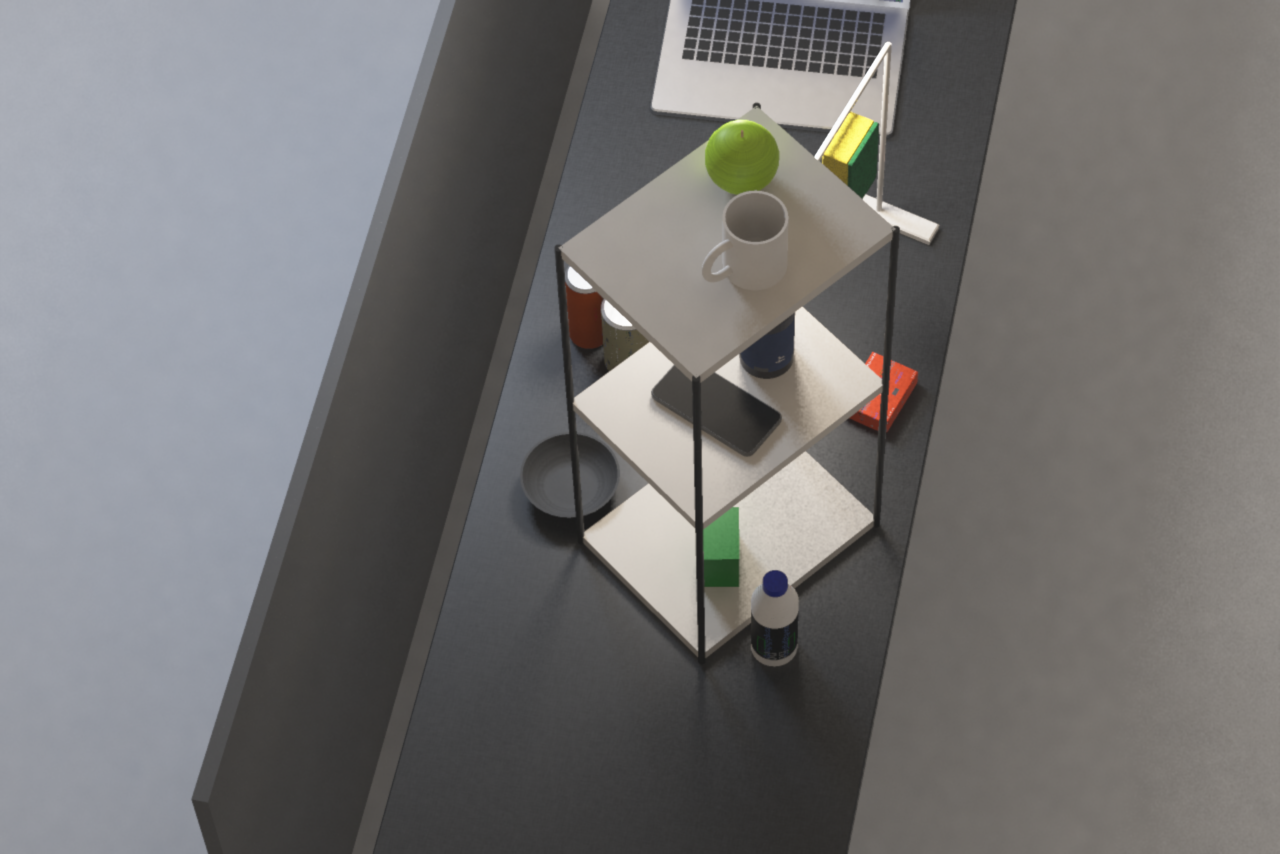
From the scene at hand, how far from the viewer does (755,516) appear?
4229 mm

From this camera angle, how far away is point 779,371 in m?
3.963

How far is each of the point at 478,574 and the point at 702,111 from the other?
753mm

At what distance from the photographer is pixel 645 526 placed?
422.5 centimetres

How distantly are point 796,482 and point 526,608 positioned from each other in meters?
0.372

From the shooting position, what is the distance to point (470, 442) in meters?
5.165

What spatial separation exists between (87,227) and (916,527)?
139.7cm

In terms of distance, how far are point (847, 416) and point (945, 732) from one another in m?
1.054

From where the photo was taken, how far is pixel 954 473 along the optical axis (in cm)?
511.5

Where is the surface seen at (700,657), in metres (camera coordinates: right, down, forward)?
(0.073, 0.277, 4.124)

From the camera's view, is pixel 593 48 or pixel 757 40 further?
pixel 593 48

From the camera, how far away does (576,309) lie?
14.141ft

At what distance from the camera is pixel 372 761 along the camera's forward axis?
15.890 feet

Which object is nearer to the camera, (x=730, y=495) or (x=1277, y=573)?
(x=730, y=495)

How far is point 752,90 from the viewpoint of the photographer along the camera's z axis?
4585 mm

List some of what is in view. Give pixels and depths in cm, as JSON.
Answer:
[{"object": "can", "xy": [583, 311], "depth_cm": 430.8}, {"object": "bottle", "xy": [774, 620], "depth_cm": 404.0}]

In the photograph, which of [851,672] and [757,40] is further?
[757,40]

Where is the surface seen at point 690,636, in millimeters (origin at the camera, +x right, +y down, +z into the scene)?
(61, 253, 4142)
